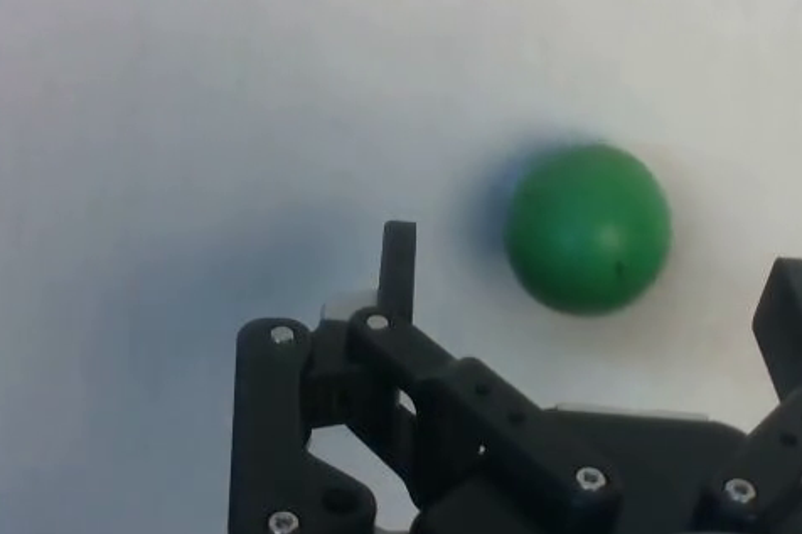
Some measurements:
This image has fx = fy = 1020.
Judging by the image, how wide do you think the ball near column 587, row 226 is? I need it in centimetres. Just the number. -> 4.2
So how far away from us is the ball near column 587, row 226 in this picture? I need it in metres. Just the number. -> 0.247
